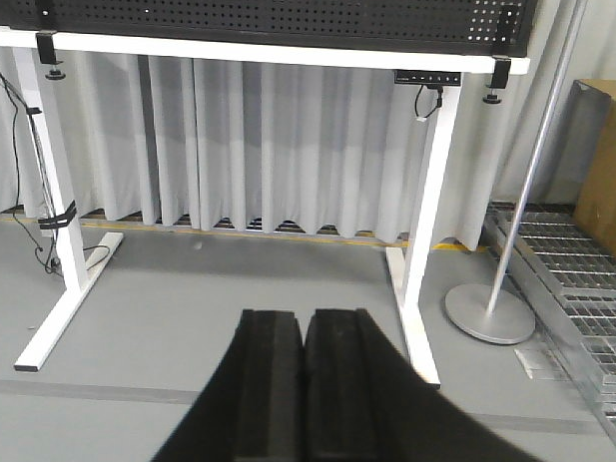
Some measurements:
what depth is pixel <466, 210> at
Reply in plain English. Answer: The z-distance from the camera to pixel <466, 210> is 6.3 ft.
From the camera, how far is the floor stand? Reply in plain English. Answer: The camera sees the floor stand at a depth of 5.3 ft.
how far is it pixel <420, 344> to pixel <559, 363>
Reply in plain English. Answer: Going straight from pixel <420, 344> to pixel <559, 363> covers 1.3 ft.
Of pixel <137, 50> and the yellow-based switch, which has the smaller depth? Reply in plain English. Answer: I can't see the yellow-based switch here.
